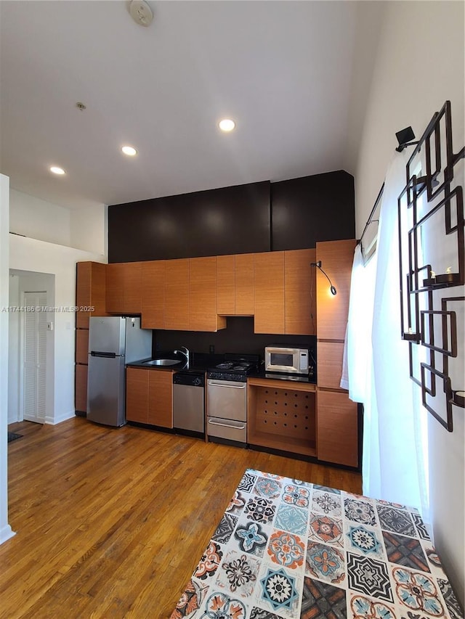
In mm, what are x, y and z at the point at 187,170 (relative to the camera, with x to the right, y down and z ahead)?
(-562, -1725, 3111)

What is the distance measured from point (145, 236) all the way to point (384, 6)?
11.6 ft

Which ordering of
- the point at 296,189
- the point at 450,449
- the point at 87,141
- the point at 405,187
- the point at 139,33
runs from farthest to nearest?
1. the point at 296,189
2. the point at 87,141
3. the point at 139,33
4. the point at 405,187
5. the point at 450,449

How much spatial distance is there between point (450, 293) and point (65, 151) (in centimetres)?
360

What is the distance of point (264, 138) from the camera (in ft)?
8.14

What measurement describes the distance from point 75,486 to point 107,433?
3.50ft

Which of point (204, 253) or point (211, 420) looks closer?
point (211, 420)

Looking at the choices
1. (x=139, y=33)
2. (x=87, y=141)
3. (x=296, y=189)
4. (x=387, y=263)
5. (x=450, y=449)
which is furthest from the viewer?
(x=296, y=189)

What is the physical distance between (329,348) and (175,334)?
2.29m

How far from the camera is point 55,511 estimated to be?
201cm

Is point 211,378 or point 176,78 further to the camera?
point 211,378

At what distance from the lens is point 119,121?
7.52ft

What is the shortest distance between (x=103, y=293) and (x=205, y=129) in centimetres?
280

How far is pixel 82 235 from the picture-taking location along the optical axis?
14.7 feet

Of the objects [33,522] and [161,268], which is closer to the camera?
[33,522]

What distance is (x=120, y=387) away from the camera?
11.5 feet

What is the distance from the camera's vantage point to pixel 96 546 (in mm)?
1697

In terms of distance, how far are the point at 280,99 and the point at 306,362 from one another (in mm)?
2477

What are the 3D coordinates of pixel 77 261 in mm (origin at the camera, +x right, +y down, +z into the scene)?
(-2424, -749, 3932)

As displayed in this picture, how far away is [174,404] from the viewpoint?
3264 mm

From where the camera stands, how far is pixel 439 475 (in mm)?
812

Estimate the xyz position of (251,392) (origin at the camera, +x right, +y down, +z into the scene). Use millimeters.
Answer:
(220, 983, 2986)

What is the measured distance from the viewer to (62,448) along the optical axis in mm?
2947
